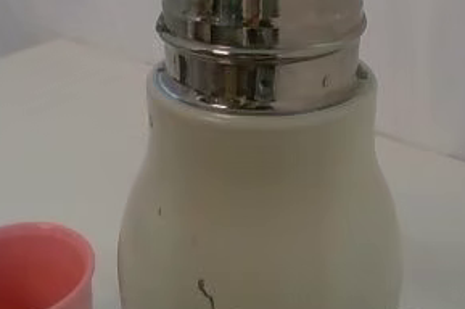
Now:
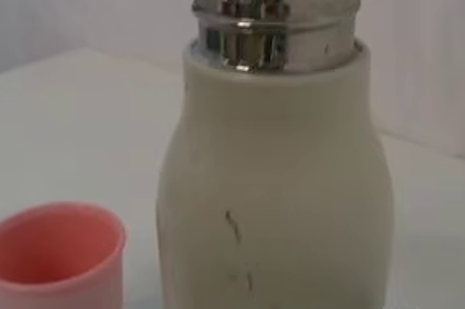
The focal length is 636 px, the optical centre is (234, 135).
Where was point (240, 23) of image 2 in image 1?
[216, 50]
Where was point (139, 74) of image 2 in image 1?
[118, 68]
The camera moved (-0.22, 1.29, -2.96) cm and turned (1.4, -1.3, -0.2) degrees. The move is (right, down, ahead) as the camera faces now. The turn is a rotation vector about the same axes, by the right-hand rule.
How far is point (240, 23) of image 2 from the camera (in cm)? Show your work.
Same point in image 1: (216, 50)
Lens distortion: small
Corrected for the turn = (216, 50) rotated by (-1.4, 1.3, 0.2) degrees = (231, 66)
Parallax in y = 66 - 23 = 43 px
Pixels from centre = 66 - 135 = -69 px
Depth = (focal length · move down - pixels from centre · move ahead) / parallax = (636 · 1.29 - (-69) · (-2.96)) / 43 = (820.44 - 204.24) / 43 = 616.2 / 43 = 14.3 cm
